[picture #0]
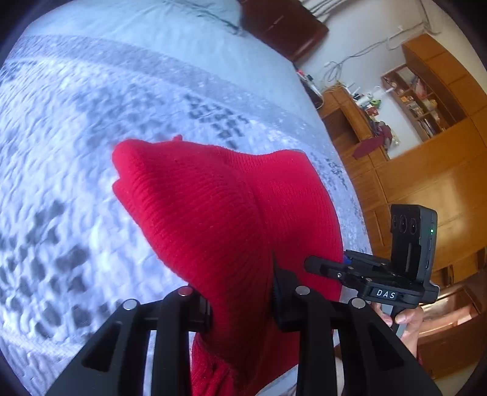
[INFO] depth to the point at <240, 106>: 48.3 centimetres
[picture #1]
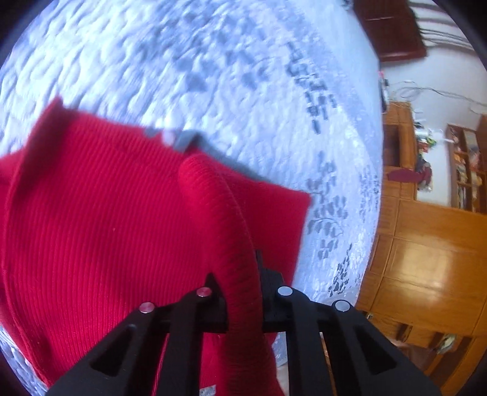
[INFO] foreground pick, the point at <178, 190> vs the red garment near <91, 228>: the red garment near <91, 228>
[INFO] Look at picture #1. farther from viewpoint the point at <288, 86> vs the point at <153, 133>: the point at <288, 86>
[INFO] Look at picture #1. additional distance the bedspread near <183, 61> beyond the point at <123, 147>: 2.8 centimetres
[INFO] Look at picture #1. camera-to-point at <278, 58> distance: 21.8 centimetres
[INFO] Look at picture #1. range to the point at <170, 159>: 12.2 centimetres
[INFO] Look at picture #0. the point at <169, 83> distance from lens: 34.0 centimetres
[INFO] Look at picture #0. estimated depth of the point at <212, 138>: 36.7 centimetres
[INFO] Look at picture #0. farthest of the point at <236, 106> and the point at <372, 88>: the point at <372, 88>
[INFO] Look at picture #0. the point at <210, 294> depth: 7.1 centimetres
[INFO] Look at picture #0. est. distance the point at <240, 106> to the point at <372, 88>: 242.4 centimetres
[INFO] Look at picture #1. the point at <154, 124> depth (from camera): 12.3 centimetres
